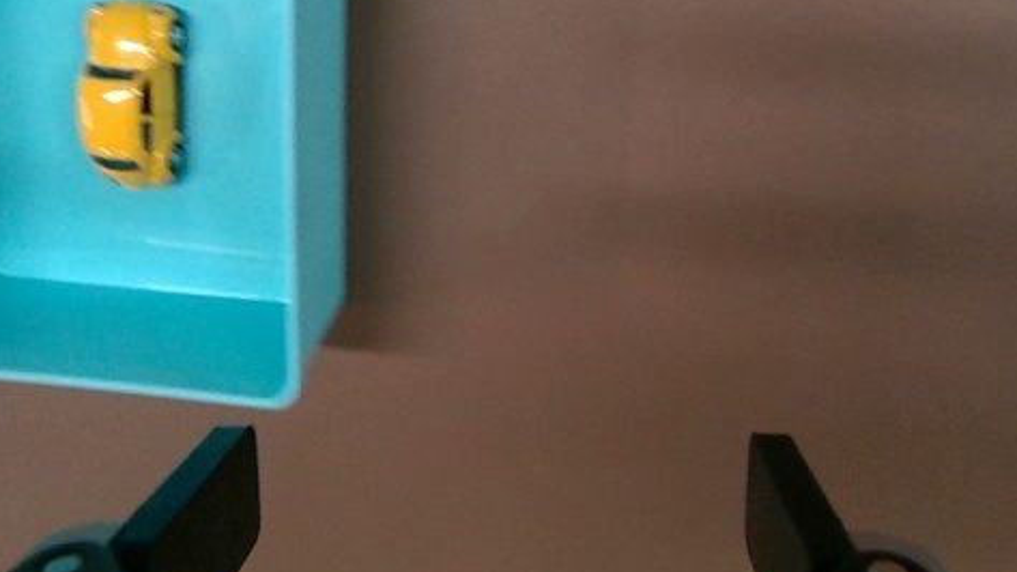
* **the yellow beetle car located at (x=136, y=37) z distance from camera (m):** 0.448
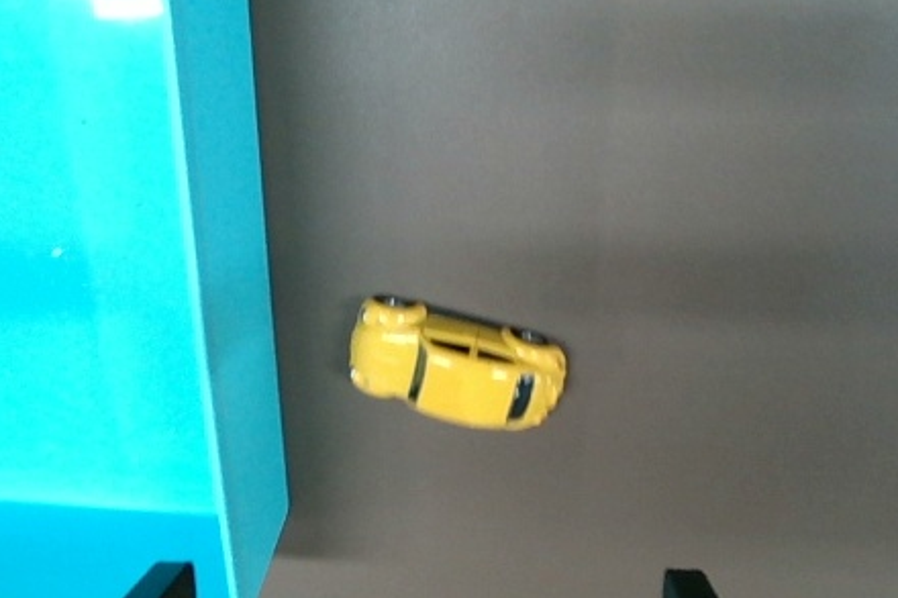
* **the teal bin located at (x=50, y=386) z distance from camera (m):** 0.436
